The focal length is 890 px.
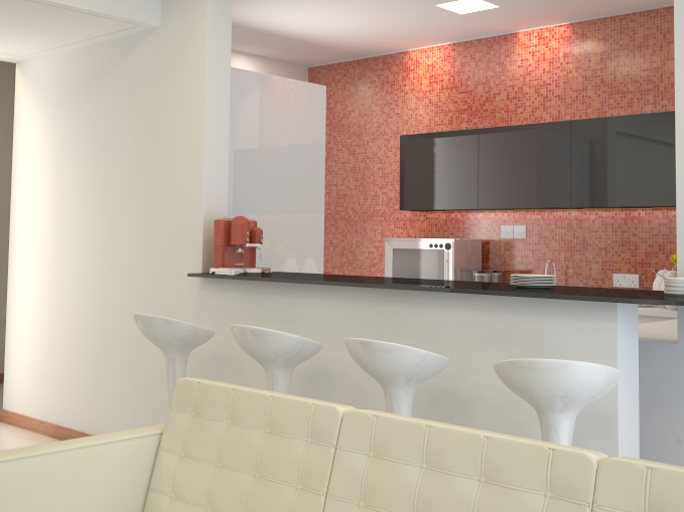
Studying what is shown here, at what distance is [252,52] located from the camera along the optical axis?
8.34 meters

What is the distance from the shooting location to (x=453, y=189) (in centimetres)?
740

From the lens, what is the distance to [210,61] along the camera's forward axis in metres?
5.26

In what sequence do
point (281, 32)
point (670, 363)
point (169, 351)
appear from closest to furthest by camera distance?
point (670, 363)
point (169, 351)
point (281, 32)

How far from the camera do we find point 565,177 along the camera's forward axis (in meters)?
6.73

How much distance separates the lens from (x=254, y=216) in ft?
19.0

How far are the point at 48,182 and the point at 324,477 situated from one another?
4505mm

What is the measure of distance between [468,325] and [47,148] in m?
3.80

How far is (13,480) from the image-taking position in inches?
107

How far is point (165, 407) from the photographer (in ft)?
18.0

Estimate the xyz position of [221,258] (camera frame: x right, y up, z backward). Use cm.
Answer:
(-69, -1, -507)

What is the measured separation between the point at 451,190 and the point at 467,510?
5.28 m

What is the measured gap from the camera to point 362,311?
4440mm

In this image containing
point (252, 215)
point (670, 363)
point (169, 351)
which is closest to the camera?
point (670, 363)

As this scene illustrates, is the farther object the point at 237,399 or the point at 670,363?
the point at 670,363

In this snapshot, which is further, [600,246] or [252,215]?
[600,246]

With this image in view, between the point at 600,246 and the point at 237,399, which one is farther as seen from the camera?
the point at 600,246

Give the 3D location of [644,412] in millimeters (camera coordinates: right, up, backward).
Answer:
(1364, -704, -4156)

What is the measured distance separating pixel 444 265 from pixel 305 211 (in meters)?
1.64

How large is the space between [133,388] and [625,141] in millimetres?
3808

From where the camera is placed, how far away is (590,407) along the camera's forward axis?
3.65m

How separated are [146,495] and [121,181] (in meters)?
3.13

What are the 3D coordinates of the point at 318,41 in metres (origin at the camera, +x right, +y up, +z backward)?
(-0.21, 1.92, -7.84)
